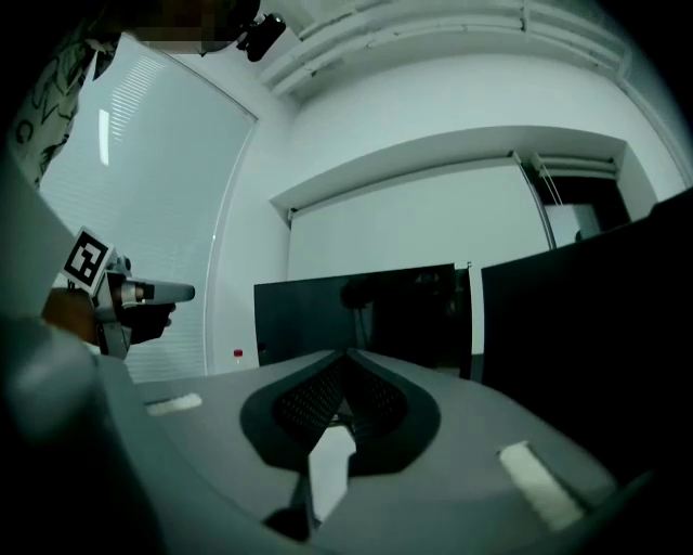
The distance from the camera to point x=434, y=215 comes out to 60 cm.
Point x=472, y=261 lies at roughly 51 cm from the camera.
From the look of it, point x=483, y=220 is 50 cm from the camera.
The picture puts point x=245, y=333 at a depth of 72 cm.
Point x=194, y=267 and point x=434, y=215 are 104 cm apart.
Along the camera's viewing axis, point x=194, y=267 is 56 cm out.
A straight line from point x=452, y=183 to point x=404, y=209 would be 24 cm long.
